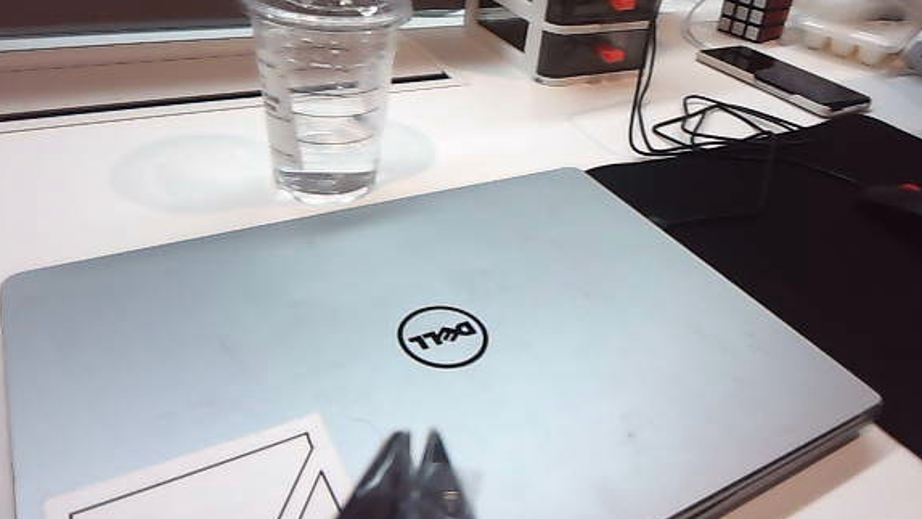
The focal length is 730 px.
> If this image were a map with north pointing down, which of the laptop or the cup would lie further north?
the laptop
> Taking the top-left corner as the origin, which would have the minimum y pixel coordinate, the laptop or the cup?
the cup
> Sideways bump of the cup with the gripper: trailing edge is left or right, camera view?
right
> Is nudging the cup to the left in the camera frame the way to close the gap between it and the gripper?
no
